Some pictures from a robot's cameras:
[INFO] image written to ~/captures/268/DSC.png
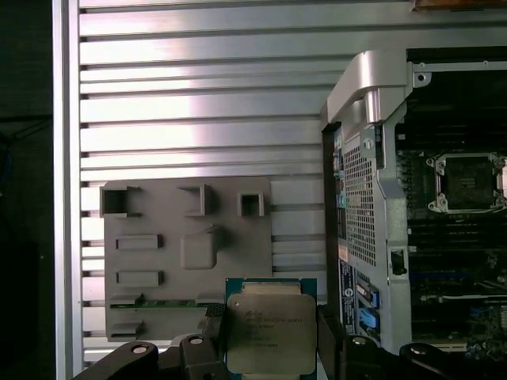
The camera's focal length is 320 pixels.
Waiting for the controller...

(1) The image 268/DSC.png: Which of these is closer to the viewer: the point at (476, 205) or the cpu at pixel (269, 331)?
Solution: the cpu at pixel (269, 331)
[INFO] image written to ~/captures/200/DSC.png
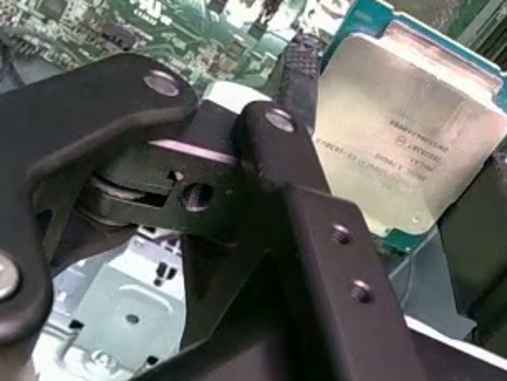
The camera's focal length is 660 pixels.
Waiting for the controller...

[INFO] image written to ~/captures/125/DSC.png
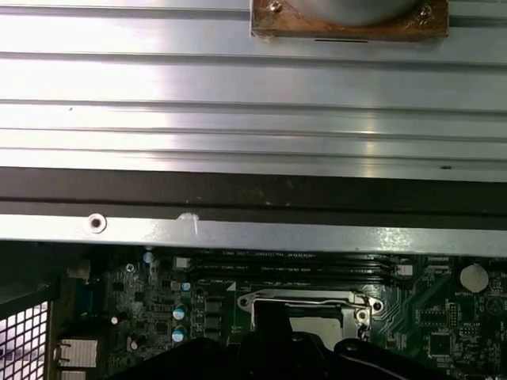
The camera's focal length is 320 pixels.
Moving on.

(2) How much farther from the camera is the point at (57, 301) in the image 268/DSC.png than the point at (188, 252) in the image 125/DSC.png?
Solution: 20.1 centimetres
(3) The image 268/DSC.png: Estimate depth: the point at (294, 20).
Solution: 42.2 centimetres
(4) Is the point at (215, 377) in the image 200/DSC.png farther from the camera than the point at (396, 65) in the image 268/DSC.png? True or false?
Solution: false
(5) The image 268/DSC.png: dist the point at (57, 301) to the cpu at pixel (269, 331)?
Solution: 38.7 centimetres
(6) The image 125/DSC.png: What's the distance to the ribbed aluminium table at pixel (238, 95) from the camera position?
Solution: 25.6 centimetres
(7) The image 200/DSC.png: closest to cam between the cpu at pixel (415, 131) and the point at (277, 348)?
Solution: the point at (277, 348)
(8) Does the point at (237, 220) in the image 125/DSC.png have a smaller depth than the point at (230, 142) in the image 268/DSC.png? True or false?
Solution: true
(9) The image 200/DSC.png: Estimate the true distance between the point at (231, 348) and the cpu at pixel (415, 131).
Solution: 8.2 centimetres
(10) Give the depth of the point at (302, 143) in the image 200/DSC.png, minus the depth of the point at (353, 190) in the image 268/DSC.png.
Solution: -21.9 centimetres
